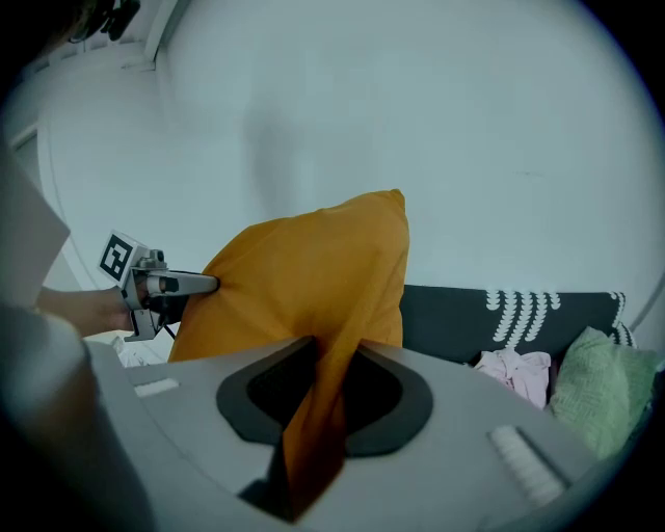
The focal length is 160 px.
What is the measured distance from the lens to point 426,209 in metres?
0.416

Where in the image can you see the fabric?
(322, 416)

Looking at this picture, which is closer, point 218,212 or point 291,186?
point 291,186

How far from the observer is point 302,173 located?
0.538 meters

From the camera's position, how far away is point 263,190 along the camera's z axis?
66.6cm

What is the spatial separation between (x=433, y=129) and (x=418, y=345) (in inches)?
27.68

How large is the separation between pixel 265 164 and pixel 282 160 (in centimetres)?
9.8

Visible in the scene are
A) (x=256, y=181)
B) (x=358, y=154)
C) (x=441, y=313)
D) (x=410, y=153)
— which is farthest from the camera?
(x=256, y=181)

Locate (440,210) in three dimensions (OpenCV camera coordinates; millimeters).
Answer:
(323, -151, 397)

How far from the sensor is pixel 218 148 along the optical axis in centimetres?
61.0

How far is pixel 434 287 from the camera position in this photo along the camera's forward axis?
1.788ft

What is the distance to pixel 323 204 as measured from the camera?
1.903 ft

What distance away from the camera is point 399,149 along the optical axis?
14.06 inches

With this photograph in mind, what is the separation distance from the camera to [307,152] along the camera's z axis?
18.92 inches

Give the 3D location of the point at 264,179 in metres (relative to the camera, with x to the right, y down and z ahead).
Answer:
(-0.297, -0.370, 0.627)

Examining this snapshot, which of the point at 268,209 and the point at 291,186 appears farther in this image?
the point at 268,209

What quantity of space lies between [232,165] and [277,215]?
0.368 metres

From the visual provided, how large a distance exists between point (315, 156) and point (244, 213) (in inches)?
22.73
